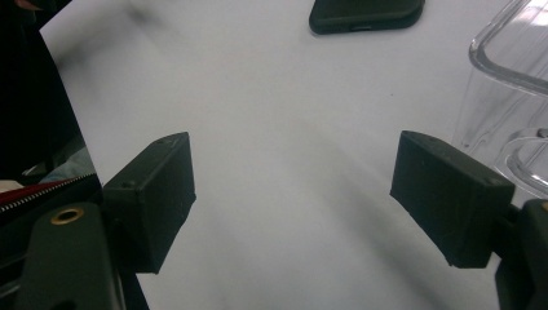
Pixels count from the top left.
please estimate depth for point (160, 255)
No need to be exact.
Answer:
8 centimetres
Which one is less deep in the scene, the tray at pixel (517, 78) or the black case at pixel (365, 14)?
Answer:
the tray
So how far away from us is point (496, 96) in this picture? No need to be exact.
Answer:
14 centimetres
is the camera less than 16 centimetres away from point (73, 82)
Answer yes or no.
Answer:
no
How far back from the lens is point (340, 109)? No need to be exact.
Answer:
17 centimetres
Q: distance between point (160, 255) and the tray at pixel (517, 78)? No need to be exact.
Answer:
11 centimetres
